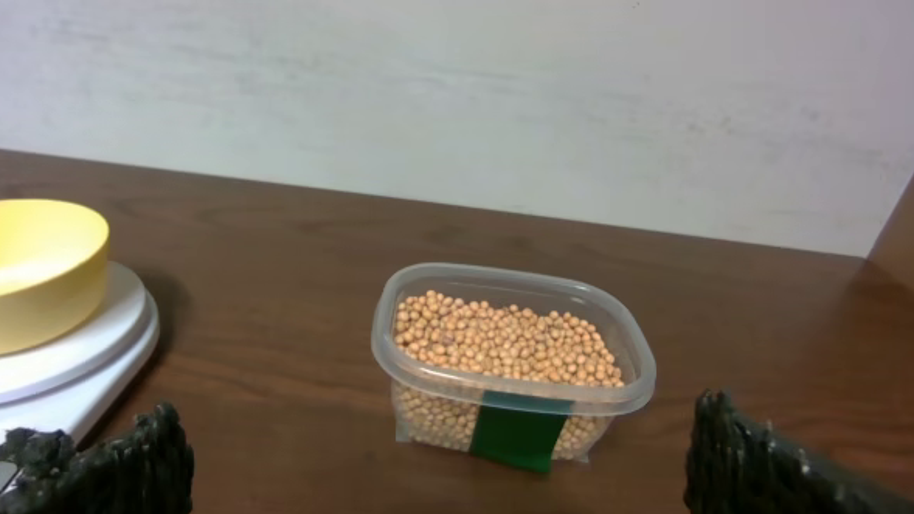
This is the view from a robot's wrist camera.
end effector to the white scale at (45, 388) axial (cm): 14.5
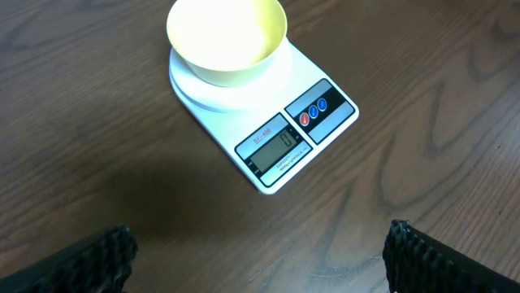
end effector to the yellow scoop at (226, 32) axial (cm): 25.3
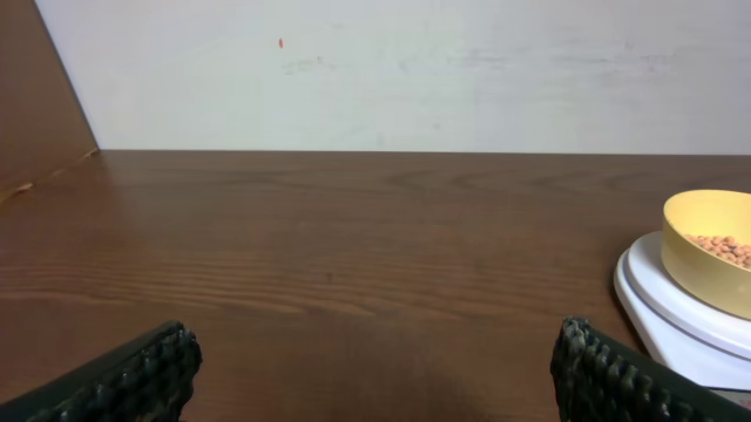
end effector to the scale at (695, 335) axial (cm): 12.5
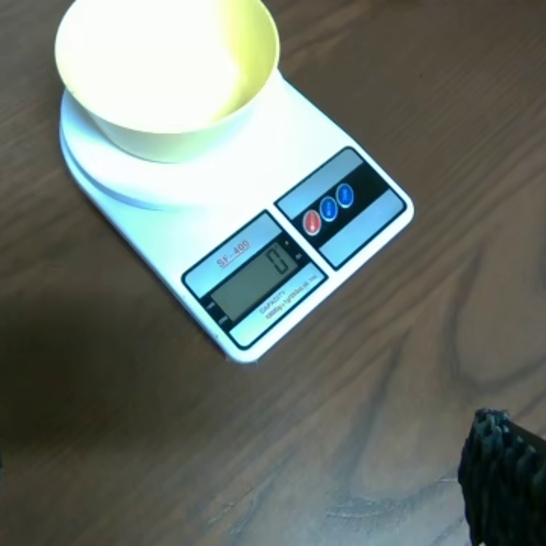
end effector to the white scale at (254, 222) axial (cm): 20.4
